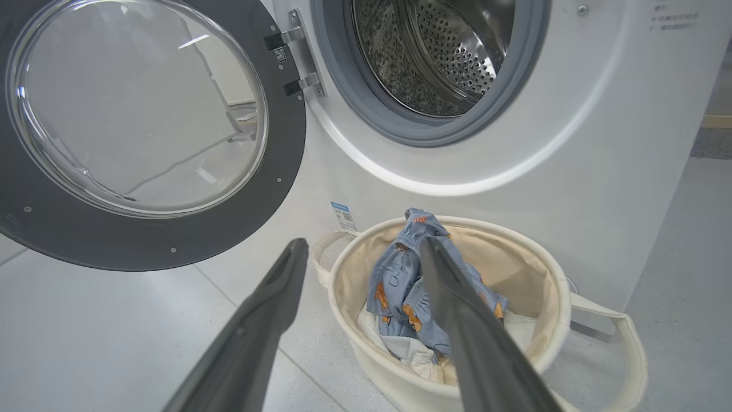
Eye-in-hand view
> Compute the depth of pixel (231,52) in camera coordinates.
40.9 cm
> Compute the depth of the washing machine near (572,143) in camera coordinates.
29.4 cm
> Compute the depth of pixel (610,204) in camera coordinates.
30.4 cm
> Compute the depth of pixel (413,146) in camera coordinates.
47.9 cm
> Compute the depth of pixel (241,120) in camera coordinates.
45.0 cm
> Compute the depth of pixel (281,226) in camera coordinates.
99.5 cm
